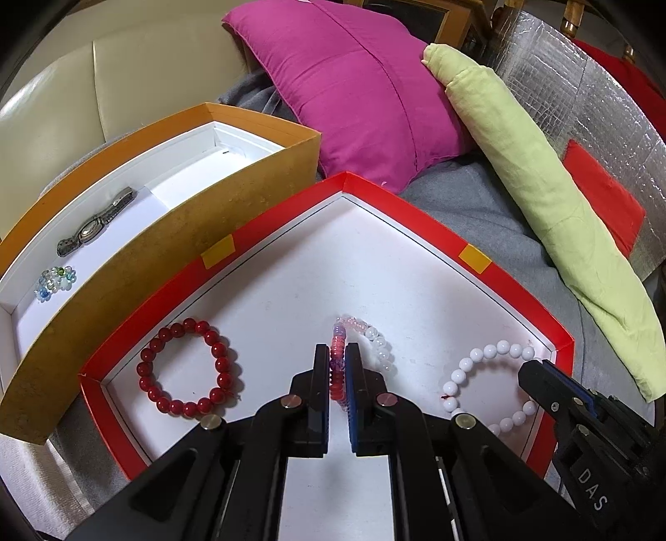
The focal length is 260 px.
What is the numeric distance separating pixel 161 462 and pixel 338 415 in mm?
99

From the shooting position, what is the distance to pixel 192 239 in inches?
5.79

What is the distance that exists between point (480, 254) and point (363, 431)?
17.0 centimetres

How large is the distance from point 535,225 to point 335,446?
1.209 feet

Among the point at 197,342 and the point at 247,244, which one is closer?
the point at 197,342

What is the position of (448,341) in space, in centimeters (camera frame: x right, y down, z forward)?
(8.1, 3.9, 16.3)

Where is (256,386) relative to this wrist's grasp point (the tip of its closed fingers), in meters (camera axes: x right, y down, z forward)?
(-0.042, 0.022, 0.001)

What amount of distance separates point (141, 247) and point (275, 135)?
0.174 metres

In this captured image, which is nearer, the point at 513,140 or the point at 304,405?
the point at 304,405

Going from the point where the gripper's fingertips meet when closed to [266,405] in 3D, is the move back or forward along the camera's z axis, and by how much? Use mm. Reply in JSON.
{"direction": "back", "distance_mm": 53}

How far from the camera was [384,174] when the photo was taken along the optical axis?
0.811ft

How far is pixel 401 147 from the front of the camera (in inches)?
9.71

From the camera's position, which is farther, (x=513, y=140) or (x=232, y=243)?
(x=513, y=140)

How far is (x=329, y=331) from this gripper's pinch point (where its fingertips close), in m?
0.028

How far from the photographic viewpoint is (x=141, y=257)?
117 millimetres

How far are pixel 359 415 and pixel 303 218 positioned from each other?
0.549 feet

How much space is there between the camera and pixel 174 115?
21.7 cm

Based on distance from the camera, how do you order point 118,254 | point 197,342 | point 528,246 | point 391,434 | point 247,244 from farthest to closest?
point 528,246 → point 247,244 → point 197,342 → point 118,254 → point 391,434

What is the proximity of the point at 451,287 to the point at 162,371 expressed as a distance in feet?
0.710

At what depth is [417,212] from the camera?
0.647ft

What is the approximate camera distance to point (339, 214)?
218 millimetres

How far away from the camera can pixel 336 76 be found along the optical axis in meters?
0.208

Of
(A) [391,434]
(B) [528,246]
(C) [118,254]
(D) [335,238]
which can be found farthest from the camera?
(B) [528,246]

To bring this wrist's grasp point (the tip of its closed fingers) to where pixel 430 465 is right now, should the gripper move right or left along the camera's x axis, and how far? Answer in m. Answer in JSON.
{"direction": "right", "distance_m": 0.026}

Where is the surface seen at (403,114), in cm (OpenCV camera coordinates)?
(8.1, -19.6, 23.7)

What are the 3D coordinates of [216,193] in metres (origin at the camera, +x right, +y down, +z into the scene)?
(-0.074, -0.059, 0.143)

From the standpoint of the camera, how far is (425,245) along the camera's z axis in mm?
210
